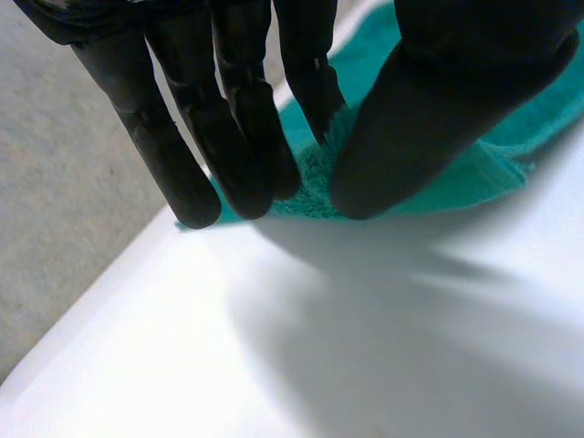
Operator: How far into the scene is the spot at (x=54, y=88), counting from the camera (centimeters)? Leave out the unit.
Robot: 52.5
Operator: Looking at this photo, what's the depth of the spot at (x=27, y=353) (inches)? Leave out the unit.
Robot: 21.2
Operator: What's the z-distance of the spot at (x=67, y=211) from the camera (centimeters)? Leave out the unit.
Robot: 55.3
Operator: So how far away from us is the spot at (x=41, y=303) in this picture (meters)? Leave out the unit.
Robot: 0.548
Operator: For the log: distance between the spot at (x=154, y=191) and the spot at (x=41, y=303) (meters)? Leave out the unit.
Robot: 0.243
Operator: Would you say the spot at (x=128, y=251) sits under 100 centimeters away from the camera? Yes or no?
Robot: yes
